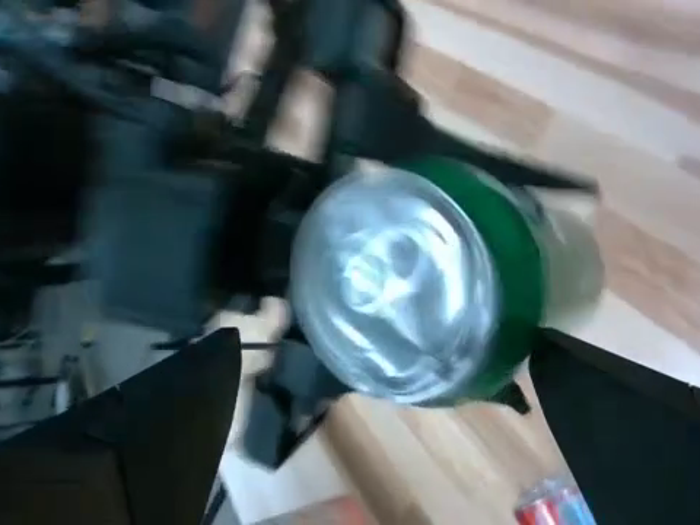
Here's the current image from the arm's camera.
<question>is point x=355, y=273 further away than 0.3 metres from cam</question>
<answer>no</answer>
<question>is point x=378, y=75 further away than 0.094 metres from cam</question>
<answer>yes</answer>
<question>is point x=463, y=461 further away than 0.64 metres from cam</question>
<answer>no</answer>
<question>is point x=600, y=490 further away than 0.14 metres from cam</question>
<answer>no</answer>
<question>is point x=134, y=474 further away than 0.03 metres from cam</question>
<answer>yes</answer>
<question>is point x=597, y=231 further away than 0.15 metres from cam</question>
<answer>yes</answer>
